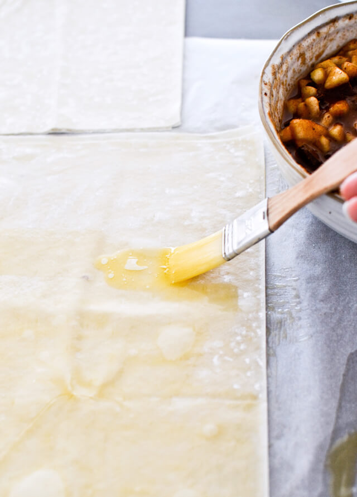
Please tell me how long the diced pear piece seen at <307, 129> is. Roughly is fine. -> 1 inch
What would a ruler say the yellow bristle seen at <195, 258> is, lengthwise? Roughly is fine. -> 2 inches
what is distance of the yellow bristle seen at <195, 258> to the camera
Roughly is fine. -> 19 inches
Estimate depth: the diced pear piece seen at <307, 129>. Roughly is fine. -> 19 inches
